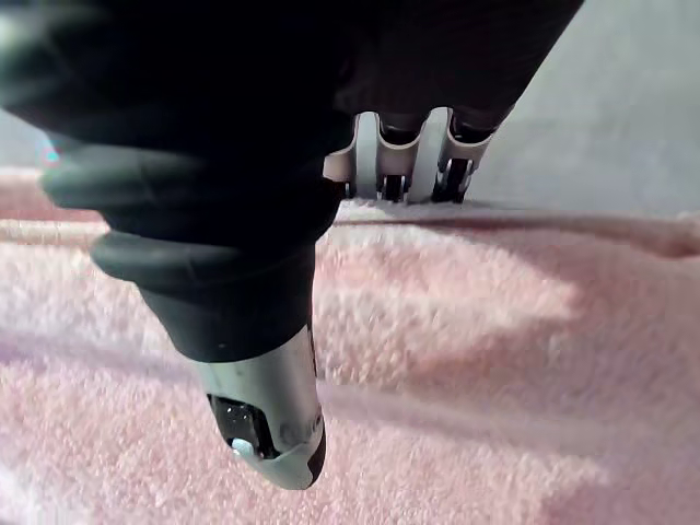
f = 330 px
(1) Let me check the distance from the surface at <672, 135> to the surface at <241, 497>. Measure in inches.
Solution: approx. 9.1 in
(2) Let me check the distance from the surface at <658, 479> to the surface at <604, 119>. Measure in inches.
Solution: approx. 5.7 in
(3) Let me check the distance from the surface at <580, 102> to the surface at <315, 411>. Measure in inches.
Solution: approx. 6.1 in
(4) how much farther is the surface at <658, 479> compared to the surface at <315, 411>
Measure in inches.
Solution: approx. 2.0 in
